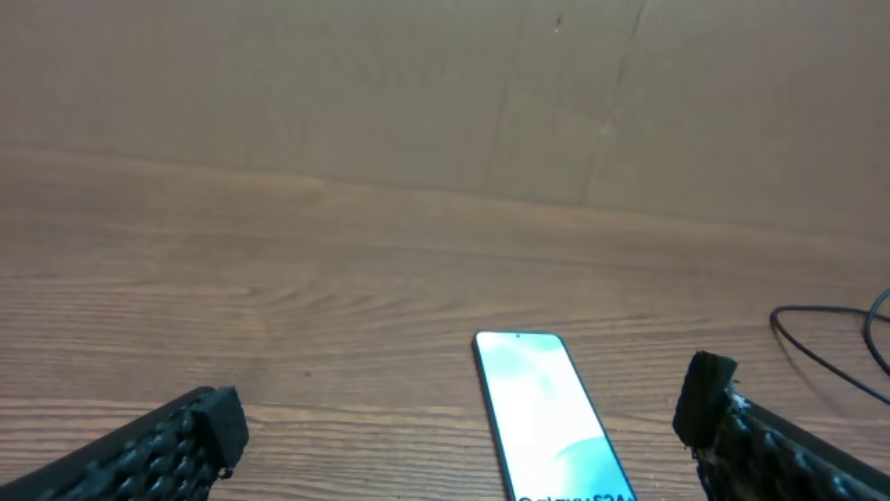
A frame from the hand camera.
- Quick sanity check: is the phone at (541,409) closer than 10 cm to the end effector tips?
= No.
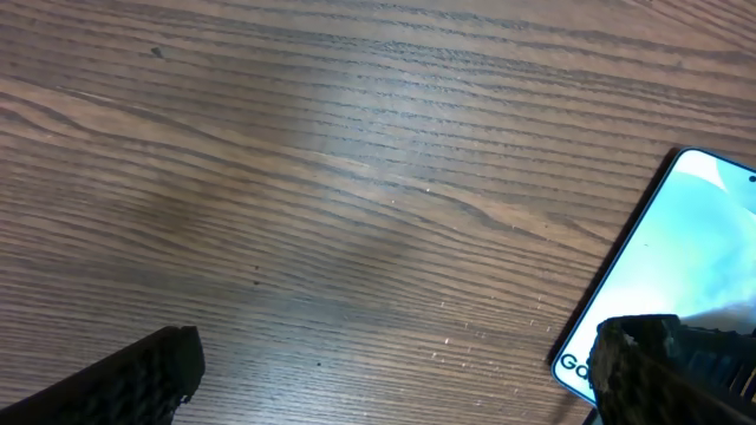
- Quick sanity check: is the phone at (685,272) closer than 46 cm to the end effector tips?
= Yes.
